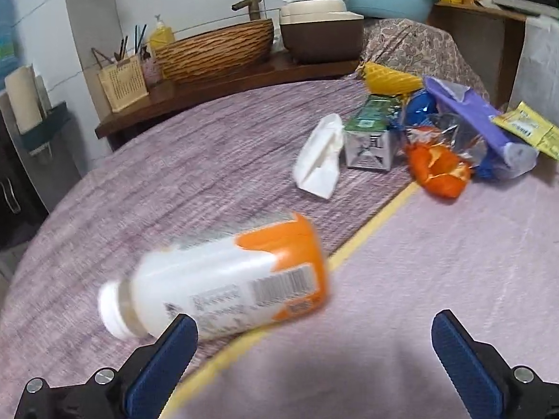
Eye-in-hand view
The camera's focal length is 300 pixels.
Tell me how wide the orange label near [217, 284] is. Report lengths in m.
0.059 m.
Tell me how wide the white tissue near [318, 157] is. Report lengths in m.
0.036 m.
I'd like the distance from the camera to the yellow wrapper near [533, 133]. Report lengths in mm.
244 mm.
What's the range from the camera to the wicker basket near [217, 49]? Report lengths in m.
0.669 m.
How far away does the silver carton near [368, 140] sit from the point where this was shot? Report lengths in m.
0.267 m.
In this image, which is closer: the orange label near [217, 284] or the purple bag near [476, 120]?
The orange label.
